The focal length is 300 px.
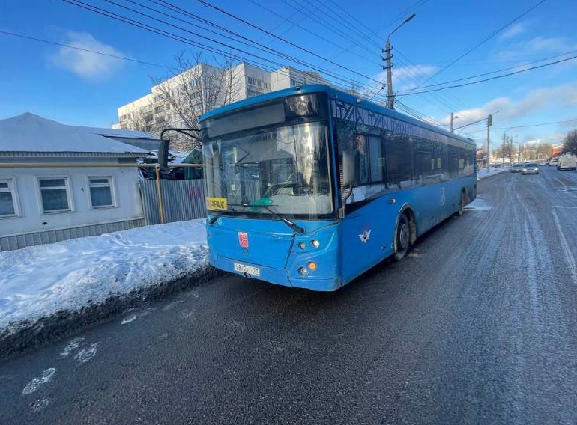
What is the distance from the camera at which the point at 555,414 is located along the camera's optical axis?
7.20ft

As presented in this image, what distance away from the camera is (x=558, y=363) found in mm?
2732

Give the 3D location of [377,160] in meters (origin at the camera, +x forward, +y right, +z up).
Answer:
(4.90, 1.45, 0.86)

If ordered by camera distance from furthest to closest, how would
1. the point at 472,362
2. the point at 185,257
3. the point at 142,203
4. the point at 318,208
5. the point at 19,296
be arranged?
the point at 142,203, the point at 185,257, the point at 19,296, the point at 318,208, the point at 472,362

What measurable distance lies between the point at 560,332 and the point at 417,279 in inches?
76.4

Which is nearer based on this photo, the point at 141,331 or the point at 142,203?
the point at 141,331

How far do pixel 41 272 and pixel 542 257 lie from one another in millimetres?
9644

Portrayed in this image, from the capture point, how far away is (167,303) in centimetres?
475

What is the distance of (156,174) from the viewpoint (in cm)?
1106

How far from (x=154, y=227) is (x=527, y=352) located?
984cm

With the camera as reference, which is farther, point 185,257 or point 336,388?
point 185,257

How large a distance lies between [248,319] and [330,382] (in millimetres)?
1575

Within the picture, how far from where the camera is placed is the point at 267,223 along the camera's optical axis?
4029 mm

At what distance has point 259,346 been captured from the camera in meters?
3.31

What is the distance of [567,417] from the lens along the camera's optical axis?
2.16 metres

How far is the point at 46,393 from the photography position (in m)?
2.79

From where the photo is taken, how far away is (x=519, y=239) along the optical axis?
7.03m

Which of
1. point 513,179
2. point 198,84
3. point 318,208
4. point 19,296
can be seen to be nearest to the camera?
point 318,208

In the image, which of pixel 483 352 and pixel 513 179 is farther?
pixel 513 179

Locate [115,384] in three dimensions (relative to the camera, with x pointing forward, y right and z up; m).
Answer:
(2.86, -1.64, -1.63)

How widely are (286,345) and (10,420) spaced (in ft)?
8.01

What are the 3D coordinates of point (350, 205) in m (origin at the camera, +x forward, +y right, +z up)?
(3.93, 0.81, 0.10)

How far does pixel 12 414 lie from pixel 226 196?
3159mm
